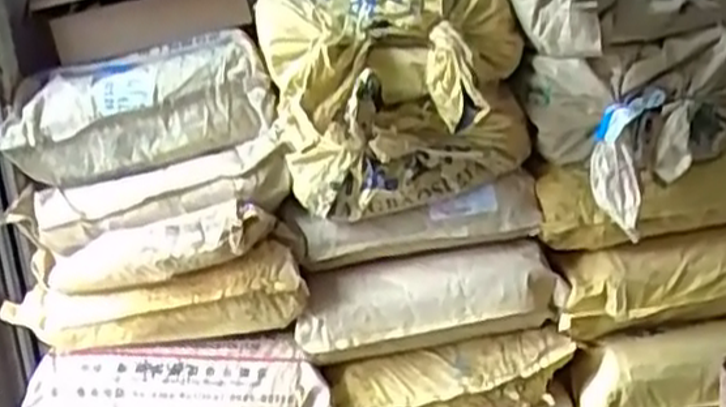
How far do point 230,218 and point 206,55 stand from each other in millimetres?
237

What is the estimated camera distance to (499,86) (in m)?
1.355

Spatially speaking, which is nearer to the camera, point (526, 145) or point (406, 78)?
point (406, 78)

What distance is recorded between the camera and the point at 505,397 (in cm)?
140.6

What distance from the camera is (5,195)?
4.381 ft

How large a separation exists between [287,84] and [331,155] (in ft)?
0.386

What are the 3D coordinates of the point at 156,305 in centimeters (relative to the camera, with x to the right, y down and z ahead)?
(-30.1, 14.9, 133.7)

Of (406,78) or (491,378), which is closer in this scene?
(406,78)

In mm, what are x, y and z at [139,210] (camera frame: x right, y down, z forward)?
(-322, 11, 1326)

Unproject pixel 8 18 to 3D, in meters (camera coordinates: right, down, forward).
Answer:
(-0.512, -0.267, 1.348)

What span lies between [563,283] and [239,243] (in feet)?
1.594

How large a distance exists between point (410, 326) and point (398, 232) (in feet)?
0.467

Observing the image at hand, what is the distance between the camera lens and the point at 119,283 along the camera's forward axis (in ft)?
4.350

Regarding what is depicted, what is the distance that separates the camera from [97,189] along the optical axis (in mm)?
1341

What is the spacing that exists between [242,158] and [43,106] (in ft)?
0.942

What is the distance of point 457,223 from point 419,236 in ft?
0.199

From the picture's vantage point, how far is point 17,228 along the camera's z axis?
1.342m

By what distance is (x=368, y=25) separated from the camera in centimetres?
128.2

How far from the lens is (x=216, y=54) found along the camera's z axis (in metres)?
1.321

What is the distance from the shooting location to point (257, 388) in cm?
136.9
